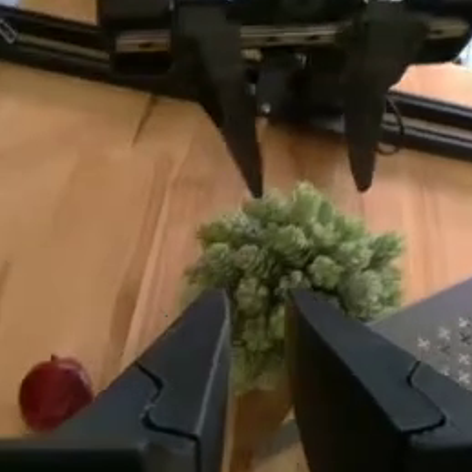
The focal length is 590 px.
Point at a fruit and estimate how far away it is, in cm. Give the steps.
Pixel: (57, 392)
Opposite edges: (22, 411), (84, 370)
Size in pixels = √((84 - 22)² + (411 - 370)²) = 74 px
Actual size ≈ 4.4 cm
Distance from the camera = focal length · actual size / size in pixels = 590 · 4.4 / 74 = 35.1 cm
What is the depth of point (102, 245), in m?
0.486
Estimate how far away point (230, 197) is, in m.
0.543
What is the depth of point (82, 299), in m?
0.451
